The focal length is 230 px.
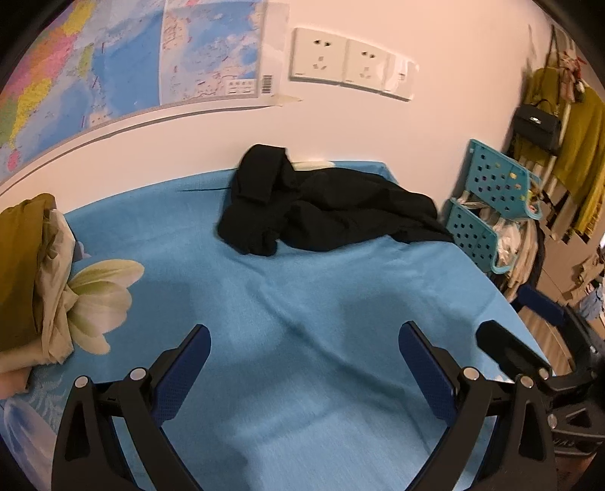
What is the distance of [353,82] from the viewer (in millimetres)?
328

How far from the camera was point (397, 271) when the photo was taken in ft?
0.869

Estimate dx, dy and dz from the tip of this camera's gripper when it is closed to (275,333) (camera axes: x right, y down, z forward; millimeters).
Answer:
(-24, 30, 67)

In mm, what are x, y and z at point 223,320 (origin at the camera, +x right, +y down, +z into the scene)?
(-73, 55, 200)

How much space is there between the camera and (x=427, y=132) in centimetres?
47.2

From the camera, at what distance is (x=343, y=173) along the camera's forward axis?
0.323m

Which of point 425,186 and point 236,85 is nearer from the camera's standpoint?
point 236,85

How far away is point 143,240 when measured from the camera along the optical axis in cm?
25.7

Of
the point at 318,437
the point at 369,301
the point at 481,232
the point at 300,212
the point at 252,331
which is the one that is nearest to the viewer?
the point at 318,437

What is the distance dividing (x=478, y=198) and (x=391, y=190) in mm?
545

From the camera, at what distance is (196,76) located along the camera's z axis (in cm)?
22.9

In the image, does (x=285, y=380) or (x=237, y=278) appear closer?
(x=285, y=380)

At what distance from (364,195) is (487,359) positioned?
0.266 meters

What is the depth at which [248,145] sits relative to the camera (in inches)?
13.79

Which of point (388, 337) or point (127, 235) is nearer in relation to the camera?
point (388, 337)

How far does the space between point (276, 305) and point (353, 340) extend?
0.079 meters

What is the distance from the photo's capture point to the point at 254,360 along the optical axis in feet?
0.582

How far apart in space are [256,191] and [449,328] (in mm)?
272

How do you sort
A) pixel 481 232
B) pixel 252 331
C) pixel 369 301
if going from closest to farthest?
pixel 252 331, pixel 369 301, pixel 481 232

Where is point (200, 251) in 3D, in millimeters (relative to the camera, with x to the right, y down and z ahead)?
(-122, -11, 256)

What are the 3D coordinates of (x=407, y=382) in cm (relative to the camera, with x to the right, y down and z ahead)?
(9.2, 10.7, 16.9)

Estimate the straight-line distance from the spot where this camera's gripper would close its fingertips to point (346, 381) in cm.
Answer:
8.4

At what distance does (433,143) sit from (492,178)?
0.236 meters

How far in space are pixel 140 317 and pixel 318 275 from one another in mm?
193

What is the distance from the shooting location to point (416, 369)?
8.4 centimetres

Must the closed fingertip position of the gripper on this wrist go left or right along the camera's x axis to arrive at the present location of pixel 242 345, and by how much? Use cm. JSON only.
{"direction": "left", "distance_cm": 5.1}

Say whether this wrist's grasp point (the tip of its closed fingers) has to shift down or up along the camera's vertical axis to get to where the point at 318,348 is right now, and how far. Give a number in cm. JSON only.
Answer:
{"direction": "down", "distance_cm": 4.1}
